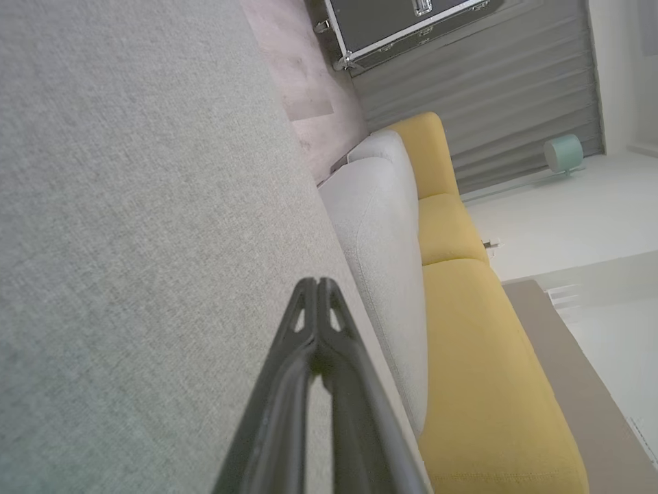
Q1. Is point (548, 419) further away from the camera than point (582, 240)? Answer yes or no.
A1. No

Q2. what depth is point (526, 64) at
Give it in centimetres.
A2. Around 303 centimeters

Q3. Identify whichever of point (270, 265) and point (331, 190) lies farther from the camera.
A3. Point (331, 190)

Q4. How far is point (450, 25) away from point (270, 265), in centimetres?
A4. Around 296 centimeters

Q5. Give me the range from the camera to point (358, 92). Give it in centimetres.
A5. Around 336 centimeters

